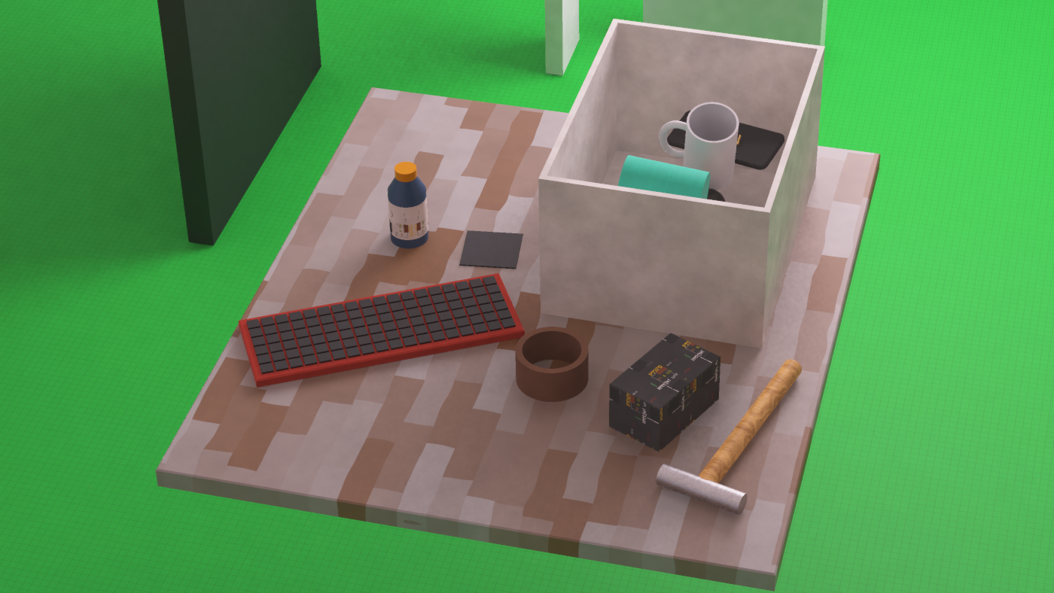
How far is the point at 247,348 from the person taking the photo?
3099mm

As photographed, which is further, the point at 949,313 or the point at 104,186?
the point at 104,186

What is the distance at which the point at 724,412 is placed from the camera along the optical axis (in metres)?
3.003

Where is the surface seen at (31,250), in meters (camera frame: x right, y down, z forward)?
(-0.913, -0.085, 4.377)

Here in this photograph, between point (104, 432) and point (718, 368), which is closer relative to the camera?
point (718, 368)

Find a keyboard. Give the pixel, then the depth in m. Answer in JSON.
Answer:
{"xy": [379, 329], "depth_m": 3.118}

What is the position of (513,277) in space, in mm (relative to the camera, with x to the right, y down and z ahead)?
(-18, -26, 3230)

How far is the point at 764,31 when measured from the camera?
4.809 meters

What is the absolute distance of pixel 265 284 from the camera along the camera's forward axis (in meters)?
3.227

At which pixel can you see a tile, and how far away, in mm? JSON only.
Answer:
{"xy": [491, 249], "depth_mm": 3277}

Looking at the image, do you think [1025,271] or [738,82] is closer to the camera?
[738,82]

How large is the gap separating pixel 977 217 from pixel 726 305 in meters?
1.462

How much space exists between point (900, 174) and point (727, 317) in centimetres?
152.5

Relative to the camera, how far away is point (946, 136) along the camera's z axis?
4.619 m

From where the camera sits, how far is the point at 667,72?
11.004 feet

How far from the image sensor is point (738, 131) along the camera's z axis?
129.88 inches

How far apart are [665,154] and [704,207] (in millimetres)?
462

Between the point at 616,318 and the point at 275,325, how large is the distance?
0.450 m

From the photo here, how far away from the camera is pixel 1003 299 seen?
13.829 feet
